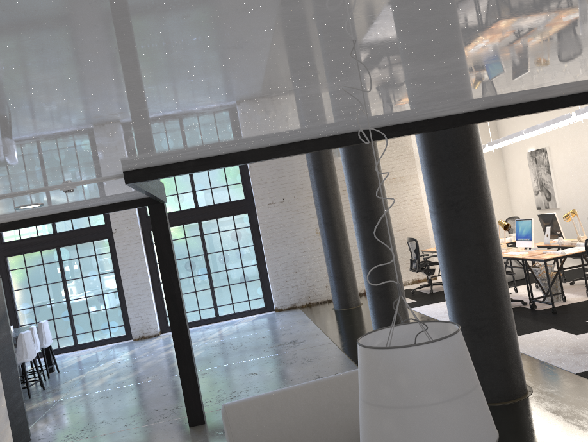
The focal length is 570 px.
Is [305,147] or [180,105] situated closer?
[180,105]

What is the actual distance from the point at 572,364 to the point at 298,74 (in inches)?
177

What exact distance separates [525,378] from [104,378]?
239 inches

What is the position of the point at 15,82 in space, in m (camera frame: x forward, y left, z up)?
(1.60, 0.79, 0.39)

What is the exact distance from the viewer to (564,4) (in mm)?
1877

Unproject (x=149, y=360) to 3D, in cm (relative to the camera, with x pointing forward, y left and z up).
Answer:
(930, 238, -229)

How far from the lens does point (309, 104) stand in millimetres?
2682

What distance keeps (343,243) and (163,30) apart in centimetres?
953

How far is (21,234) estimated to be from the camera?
466 inches

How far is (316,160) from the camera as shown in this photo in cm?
1085

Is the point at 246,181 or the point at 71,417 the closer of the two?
the point at 71,417

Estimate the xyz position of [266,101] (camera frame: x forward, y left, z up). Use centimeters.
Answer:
(243, 12, 51)

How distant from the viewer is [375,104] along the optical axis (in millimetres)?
2980

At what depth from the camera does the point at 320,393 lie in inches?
133

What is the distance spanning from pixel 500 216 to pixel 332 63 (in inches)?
455

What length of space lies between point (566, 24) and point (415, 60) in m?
0.55

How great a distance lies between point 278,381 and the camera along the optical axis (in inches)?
258

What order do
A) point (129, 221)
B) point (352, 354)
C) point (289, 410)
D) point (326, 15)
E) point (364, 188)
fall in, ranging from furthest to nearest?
point (129, 221), point (364, 188), point (352, 354), point (289, 410), point (326, 15)

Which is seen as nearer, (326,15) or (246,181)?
(326,15)

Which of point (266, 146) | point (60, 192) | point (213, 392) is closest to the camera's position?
point (266, 146)

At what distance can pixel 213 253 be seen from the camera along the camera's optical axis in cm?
1226

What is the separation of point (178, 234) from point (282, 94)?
10.2m

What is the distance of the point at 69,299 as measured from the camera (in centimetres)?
1190
